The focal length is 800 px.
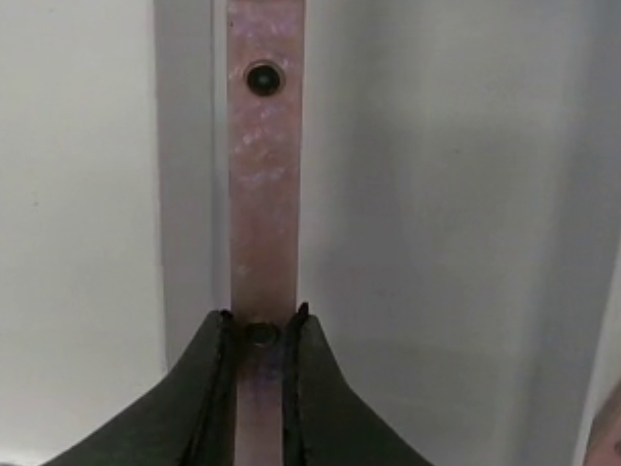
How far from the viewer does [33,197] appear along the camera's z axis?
0.198 metres

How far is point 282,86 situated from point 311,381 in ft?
0.146

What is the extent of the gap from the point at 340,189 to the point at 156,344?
0.066 m

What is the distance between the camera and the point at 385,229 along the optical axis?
7.38 inches

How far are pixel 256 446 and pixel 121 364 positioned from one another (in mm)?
72

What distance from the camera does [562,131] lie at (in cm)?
17.3

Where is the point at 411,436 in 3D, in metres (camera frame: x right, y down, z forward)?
(0.026, 0.053, 0.209)

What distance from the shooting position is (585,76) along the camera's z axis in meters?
0.168

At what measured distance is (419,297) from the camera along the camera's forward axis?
0.193m

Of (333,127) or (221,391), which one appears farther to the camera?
(333,127)

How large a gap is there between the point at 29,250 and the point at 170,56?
6.5 cm

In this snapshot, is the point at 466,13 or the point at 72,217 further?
the point at 72,217

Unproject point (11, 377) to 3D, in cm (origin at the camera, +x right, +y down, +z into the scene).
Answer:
(-8.3, 4.0, 22.0)

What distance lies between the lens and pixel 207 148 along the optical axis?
0.186 m

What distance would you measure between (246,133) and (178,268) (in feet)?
0.268

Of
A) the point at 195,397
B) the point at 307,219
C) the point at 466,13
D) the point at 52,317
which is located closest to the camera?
the point at 195,397

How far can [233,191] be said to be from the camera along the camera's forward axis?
13.0 cm

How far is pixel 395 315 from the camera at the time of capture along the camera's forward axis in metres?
0.196

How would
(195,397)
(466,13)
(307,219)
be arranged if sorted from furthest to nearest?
1. (307,219)
2. (466,13)
3. (195,397)

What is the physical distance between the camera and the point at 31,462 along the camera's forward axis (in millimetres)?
230

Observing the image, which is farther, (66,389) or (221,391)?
(66,389)

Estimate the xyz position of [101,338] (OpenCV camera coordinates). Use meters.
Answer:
(-0.056, 0.028, 0.211)

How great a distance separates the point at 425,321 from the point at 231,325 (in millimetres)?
71
